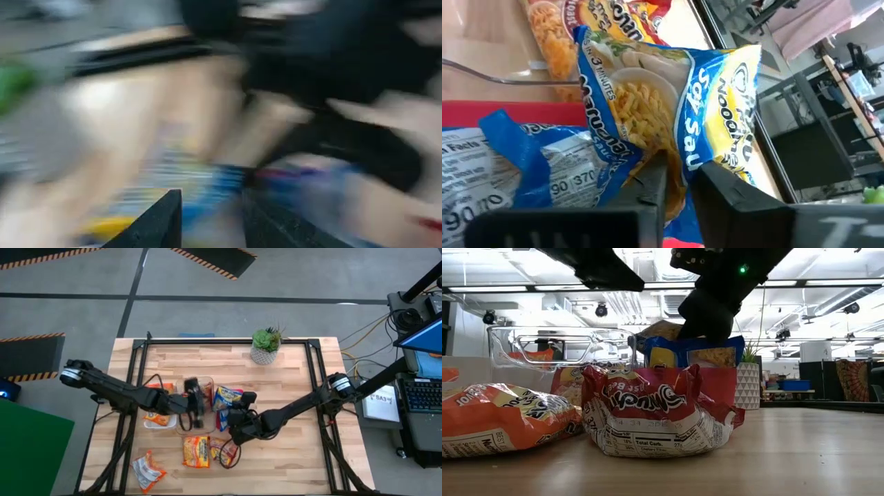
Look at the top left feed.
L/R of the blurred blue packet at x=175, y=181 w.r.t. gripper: Left
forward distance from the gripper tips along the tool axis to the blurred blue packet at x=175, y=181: 25.6 centimetres
